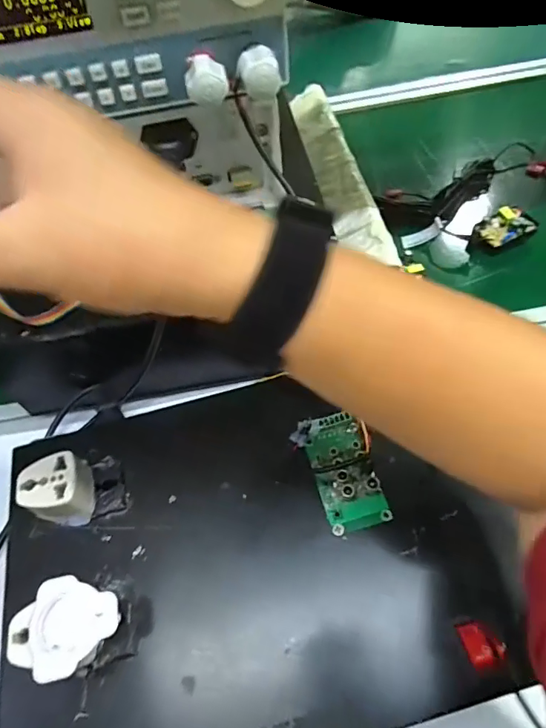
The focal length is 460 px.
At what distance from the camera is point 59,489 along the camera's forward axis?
29.4 centimetres

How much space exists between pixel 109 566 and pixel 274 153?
312 mm

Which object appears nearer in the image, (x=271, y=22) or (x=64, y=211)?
(x=64, y=211)

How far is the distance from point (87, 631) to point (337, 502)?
0.162m

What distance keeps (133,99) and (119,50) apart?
26mm

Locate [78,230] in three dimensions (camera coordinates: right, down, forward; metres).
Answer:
(-0.058, -0.040, 0.136)

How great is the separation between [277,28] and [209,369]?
26.7 cm

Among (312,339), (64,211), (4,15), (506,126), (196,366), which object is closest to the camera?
(64,211)

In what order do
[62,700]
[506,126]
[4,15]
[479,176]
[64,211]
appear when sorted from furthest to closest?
[506,126], [479,176], [62,700], [4,15], [64,211]

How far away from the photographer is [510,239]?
49.2 centimetres

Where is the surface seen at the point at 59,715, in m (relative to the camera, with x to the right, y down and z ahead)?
(-0.119, 0.196, 0.255)

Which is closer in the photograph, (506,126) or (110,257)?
(110,257)

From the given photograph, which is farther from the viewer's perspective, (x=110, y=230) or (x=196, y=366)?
(x=196, y=366)

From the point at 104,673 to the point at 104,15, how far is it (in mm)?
362

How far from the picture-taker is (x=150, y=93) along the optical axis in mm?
273

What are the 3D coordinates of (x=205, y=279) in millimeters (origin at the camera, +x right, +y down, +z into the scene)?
(-21, -26, 143)

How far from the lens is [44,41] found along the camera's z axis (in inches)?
9.66

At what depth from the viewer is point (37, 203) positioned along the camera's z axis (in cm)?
13.6

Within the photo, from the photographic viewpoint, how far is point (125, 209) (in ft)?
0.455

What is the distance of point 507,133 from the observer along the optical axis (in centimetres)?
73.4

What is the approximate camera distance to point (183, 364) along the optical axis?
421mm

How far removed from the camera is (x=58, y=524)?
311mm

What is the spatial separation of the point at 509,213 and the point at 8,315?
1.607 ft
